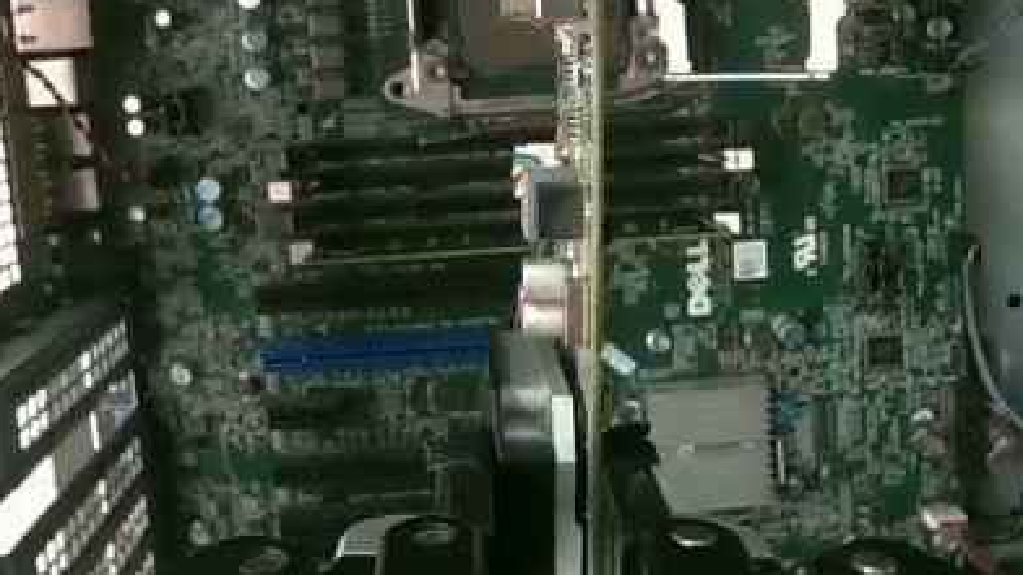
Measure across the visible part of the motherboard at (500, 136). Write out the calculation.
Real size: about 28.5 cm
Opposite edges: (110, 148), (958, 123)
Size in pixels = sqrt((958 - 110)^2 + (148 - 123)^2) = 848 px
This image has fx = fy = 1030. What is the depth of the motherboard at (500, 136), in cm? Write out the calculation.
Depth = focal length * real size / size in pixels = 1030 * 28.5 / 848 = 34.6 cm
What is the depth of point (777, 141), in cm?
34.6
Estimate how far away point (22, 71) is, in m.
0.311
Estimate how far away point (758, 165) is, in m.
0.347
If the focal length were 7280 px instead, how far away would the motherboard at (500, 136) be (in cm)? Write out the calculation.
Depth = focal length * real size / size in pixels = 7280 * 28.5 / 848 = 244.7 cm
